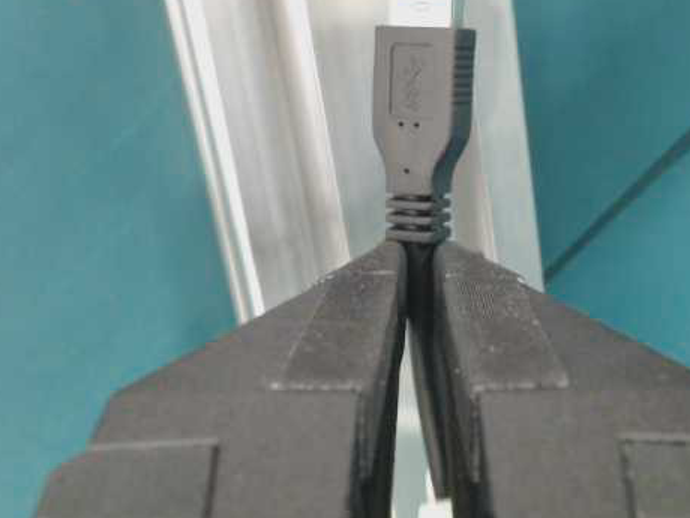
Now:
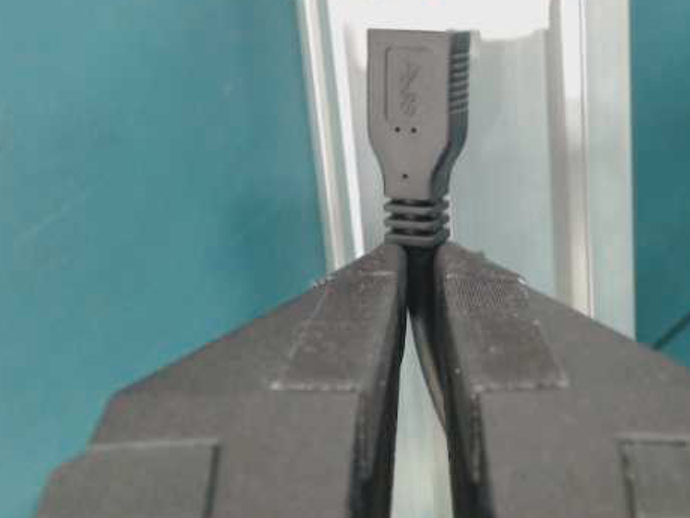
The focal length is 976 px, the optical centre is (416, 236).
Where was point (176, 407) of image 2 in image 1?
on the gripper
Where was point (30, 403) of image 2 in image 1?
out of view
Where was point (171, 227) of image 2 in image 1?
[25, 146]
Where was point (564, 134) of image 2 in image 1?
hidden
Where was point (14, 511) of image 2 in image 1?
out of view
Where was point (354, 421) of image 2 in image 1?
on the gripper
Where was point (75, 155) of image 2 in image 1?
out of view
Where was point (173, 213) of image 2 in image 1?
[25, 130]
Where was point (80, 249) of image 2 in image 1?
out of view
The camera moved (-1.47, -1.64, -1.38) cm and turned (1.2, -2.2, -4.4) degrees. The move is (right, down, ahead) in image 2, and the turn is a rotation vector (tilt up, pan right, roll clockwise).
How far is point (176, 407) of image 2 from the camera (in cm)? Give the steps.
In image 1: it moves with the camera, so can't triangulate
Depth ≈ 9.0 cm
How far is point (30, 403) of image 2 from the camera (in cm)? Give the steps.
In image 1: out of view, so can't triangulate
Depth ≈ 19.9 cm
